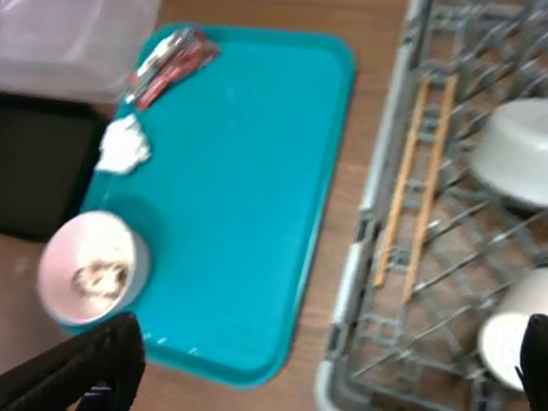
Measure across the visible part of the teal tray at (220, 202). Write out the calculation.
Physical size ≈ 41.6 cm
Edge pixels: (164, 364), (247, 29)
Apparent size = √((247 − 164)² + (364 − 29)²) = 345 px
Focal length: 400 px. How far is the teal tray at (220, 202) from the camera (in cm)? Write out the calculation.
Depth = focal length × physical size / apparent size = 400 × 41.6 / 345 = 48.2 cm
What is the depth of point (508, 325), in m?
0.281
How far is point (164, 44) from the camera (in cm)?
49.3
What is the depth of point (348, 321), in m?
0.338
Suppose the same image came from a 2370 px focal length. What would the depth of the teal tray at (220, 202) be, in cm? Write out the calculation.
Depth = focal length × physical size / apparent size = 2370 × 41.6 / 345 = 285.8 cm
